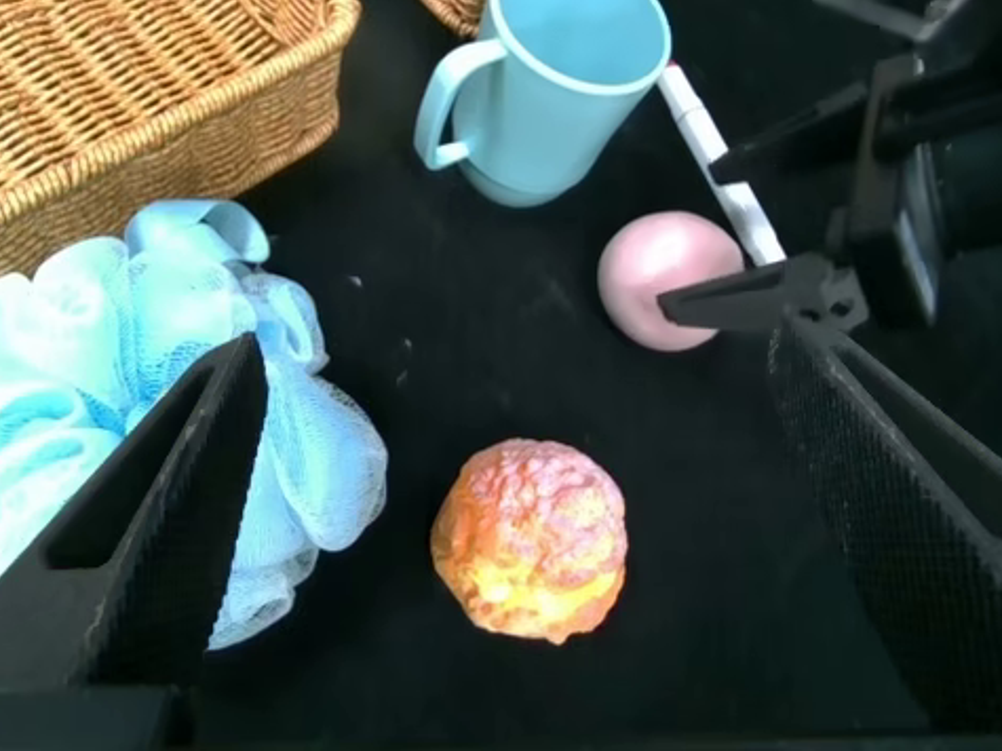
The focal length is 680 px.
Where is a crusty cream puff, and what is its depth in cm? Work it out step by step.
Pixel: (530, 534)
Endpoints: (514, 635), (548, 441)
Size in pixels = sqrt((548 - 514)^2 + (635 - 441)^2) = 197 px
True size: about 7.3 cm
Distance from the camera = focal length * true size / size in pixels = 680 * 7.3 / 197 = 25.2 cm
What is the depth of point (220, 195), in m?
0.302
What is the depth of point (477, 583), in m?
0.251
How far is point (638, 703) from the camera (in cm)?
27.5
